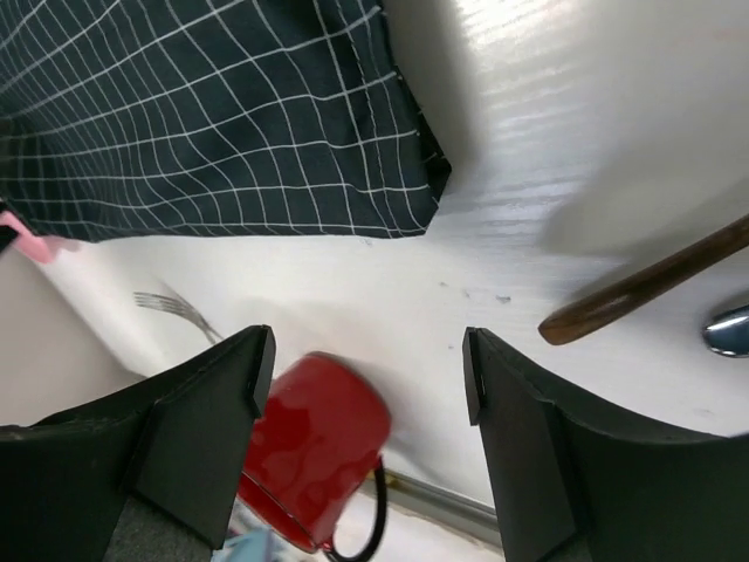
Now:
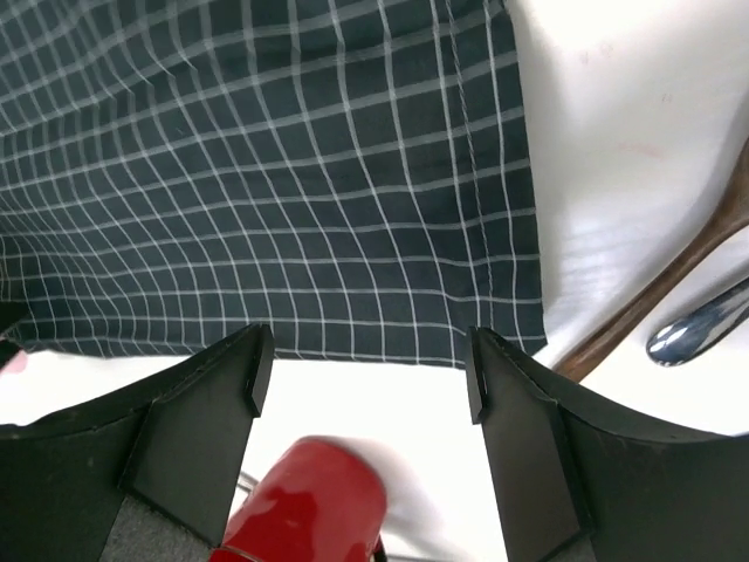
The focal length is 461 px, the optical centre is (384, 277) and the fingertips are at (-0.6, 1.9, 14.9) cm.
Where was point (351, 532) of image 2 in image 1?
[348, 452]
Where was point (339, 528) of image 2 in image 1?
[336, 447]
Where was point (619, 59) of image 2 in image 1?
out of view
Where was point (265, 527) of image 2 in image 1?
[265, 441]
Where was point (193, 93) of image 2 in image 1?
out of view
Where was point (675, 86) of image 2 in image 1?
out of view
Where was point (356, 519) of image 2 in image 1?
[354, 440]
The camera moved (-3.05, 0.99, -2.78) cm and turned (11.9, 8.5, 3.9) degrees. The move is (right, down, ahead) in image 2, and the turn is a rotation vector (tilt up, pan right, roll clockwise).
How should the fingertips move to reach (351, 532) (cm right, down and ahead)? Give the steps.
Match in image 1: (348, 452)
Lens distortion: small
With the camera's turn undone = (348, 452) rotated by (-11.9, -8.5, -3.9) degrees = (287, 584)
Disparity in x = 287 − 351 = -64 px
Pixels from centre = 287 − 384 = -97 px
Depth = (focal length × move right − pixels from centre × move ahead) / disparity = (461 × (-3.05) − (-97) × (-2.78)) / (-64) = (-1406.05 − 269.66) / (-64) = -1675.71 / (-64) = 26.2 cm
Right of the camera = (x − centre x) × depth / focal length = (351 − 384) × 26.2 / 461 = -1.9 cm
Down from the camera = (y − centre y) × depth / focal length = (532 − 277) × 26.2 / 461 = 14.5 cm
Offset = (right, down, depth) − fingertips = (-1.9, 14.5, 26.2) − (-0.6, 1.9, 14.9) = (-1.3, 12.6, 11.3) cm
Would the fingertips close on that exact spot? no
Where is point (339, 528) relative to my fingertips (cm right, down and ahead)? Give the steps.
Match in image 1: (336, 447)
Lens distortion: small
With the camera's turn undone = (336, 447) rotated by (-11.9, -8.5, -3.9) degrees = (273, 579)
Disparity in x = 273 − 339 = -66 px
Pixels from centre = 273 − 384 = -111 px
Depth = (focal length × move right − pixels from centre × move ahead) / disparity = (461 × (-3.05) − (-111) × (-2.78)) / (-66) = (-1406.05 − 308.58) / (-66) = -1714.63 / (-66) = 26.0 cm
Right of the camera ≈ -2.6 cm
Down from the camera ≈ 14.3 cm
Offset = (right, down, depth) − fingertips = (-2.6, 14.3, 26.0) − (-0.6, 1.9, 14.9) = (-2.0, 12.4, 11.1) cm
Would the fingertips close on that exact spot? no
